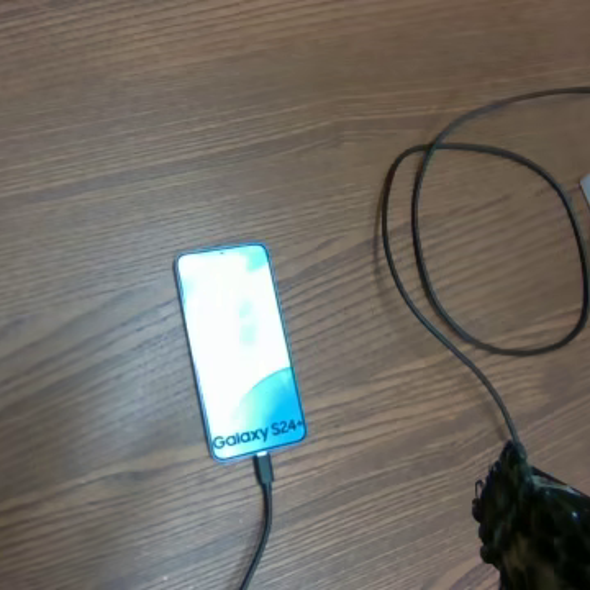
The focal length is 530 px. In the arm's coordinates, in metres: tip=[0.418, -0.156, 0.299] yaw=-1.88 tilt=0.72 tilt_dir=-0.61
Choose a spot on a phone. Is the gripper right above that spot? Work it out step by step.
Phone: at (226, 281)
Spot straight below the gripper: (130, 434)
Error right in the image ≈ 0.066 m
Error up in the image ≈ 0.116 m
Image right, in the arm's axes = (cos(yaw), sin(yaw)) = (cos(-1.88), sin(-1.88)) = (-0.304, -0.953)
Image up, in the arm's axes = (-sin(yaw), cos(yaw)) = (0.953, -0.304)
Move = error right × image right + error up × image up = 0.066 × (-0.304, -0.953) + 0.116 × (0.953, -0.304) = (0.090, -0.098) m
Target = tip + move = (0.418, -0.156) + (0.090, -0.098) = (0.508, -0.254) m
Length of the move = √(0.090² + (-0.098)²) = 0.133 m
Lined up (within 0.02 m)? 0.133 ≥ 0.02, so no
